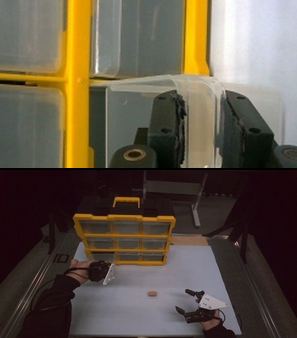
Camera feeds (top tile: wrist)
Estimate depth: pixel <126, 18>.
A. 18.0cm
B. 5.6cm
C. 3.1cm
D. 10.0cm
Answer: A
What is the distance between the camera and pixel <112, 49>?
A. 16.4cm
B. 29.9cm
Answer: A
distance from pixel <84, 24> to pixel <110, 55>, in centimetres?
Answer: 2.2cm
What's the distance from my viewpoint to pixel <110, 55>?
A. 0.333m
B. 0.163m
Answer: B
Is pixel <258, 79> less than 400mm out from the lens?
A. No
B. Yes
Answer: B
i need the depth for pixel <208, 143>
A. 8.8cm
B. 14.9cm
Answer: A
